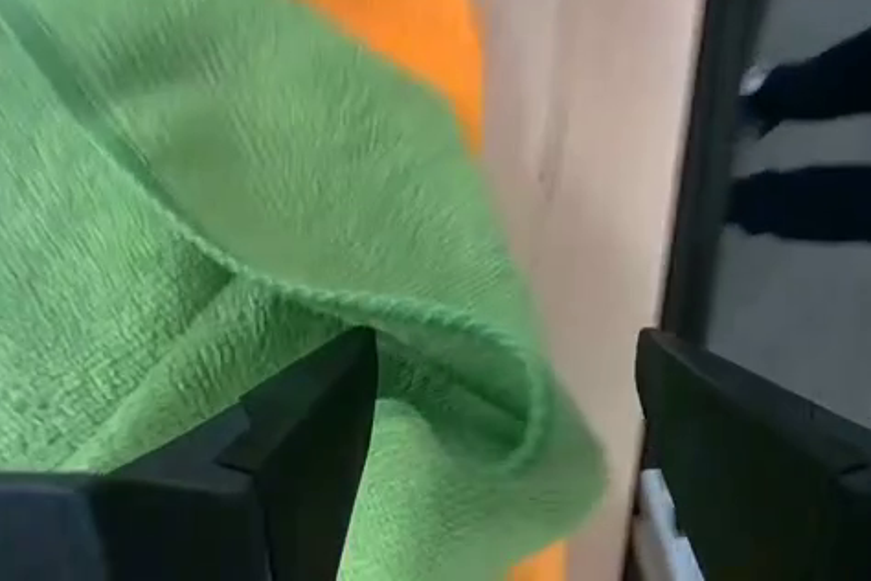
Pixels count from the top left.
| forward gap from the fingertips along the gripper's pointing direction to the green towel at pixel x=111, y=296 (centimetres) | 2.0 |
| lateral correction for the green towel at pixel x=111, y=296 | left |
| vertical aim offset for the green towel at pixel x=111, y=296, gripper frame (centimetres; positive means up) | 0.3 |
